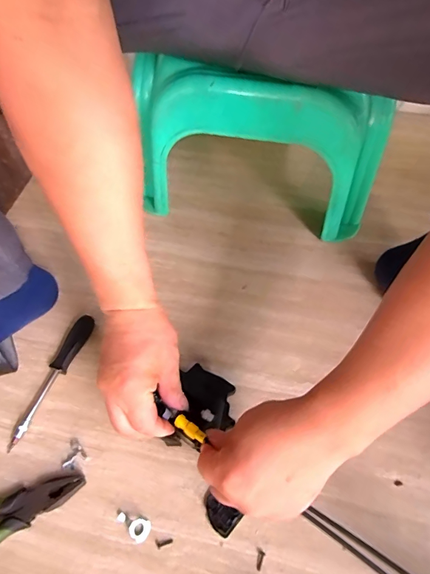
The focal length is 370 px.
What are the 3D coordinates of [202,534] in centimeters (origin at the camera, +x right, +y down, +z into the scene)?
(-1.3, 25.0, 37.6)

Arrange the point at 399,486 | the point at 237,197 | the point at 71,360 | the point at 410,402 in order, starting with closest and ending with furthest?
the point at 410,402, the point at 399,486, the point at 71,360, the point at 237,197

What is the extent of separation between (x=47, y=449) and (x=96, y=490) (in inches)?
2.96

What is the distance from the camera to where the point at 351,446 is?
0.273m

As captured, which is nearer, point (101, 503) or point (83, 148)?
point (83, 148)

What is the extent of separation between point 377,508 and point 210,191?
505mm

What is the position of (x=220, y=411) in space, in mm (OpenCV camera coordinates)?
(6, 134, 401)

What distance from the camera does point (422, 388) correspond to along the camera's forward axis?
25.5 cm

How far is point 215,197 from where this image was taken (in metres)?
0.636

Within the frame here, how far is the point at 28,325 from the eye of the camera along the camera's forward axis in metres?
0.491

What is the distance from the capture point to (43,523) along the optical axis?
0.376m

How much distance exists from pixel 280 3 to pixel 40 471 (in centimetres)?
50.5

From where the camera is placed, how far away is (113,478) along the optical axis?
1.318 feet

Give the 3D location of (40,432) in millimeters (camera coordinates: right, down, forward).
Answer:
(-201, 167, 428)

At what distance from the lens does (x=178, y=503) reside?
0.390m

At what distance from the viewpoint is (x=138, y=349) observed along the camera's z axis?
1.044 ft

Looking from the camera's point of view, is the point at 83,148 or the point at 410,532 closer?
the point at 83,148

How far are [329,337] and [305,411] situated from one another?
224mm

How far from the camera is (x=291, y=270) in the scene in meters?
0.542

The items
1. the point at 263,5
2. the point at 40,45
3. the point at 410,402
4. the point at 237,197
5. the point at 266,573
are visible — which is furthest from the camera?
the point at 237,197

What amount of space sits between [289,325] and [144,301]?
235 millimetres

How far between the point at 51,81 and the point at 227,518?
0.409 metres

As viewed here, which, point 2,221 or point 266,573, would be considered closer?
point 266,573
